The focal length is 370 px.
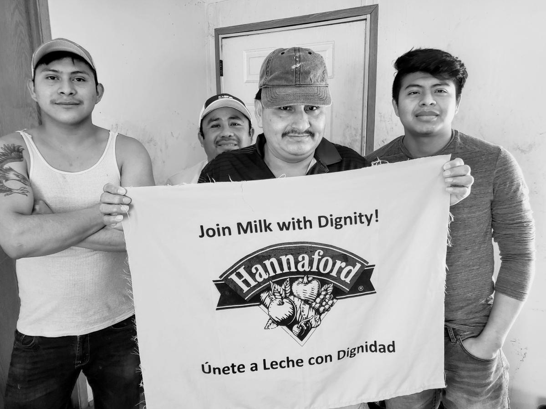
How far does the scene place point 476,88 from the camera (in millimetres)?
2137

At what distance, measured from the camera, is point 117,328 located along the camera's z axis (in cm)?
136

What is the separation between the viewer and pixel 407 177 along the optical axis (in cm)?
117

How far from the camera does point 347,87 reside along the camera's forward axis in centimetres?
258

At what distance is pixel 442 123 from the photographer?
1.41 m

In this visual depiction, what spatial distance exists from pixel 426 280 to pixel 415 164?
38 centimetres

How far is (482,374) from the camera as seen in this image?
1371mm

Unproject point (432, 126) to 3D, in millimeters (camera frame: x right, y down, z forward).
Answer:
(599, -293, 1399)

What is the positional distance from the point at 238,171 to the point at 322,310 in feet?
1.81

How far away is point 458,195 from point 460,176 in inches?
2.4

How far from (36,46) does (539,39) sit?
255cm

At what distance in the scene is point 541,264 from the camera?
2093 millimetres

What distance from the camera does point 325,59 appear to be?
2.65 metres

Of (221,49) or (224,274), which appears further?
(221,49)

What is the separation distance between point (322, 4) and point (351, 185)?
1.92 metres

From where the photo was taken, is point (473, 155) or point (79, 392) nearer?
point (473, 155)

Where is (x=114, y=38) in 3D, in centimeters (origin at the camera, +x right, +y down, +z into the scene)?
(-96, -101, 226)

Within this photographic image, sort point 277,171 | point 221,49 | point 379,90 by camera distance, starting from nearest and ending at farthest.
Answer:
point 277,171
point 379,90
point 221,49

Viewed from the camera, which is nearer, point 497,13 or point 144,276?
point 144,276

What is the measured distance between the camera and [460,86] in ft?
4.88

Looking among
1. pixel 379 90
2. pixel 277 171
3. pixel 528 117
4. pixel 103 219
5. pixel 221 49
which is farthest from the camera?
pixel 221 49

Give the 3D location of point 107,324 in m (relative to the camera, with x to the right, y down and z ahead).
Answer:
(-0.59, 0.43, 1.34)

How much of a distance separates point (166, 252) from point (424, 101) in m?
1.08
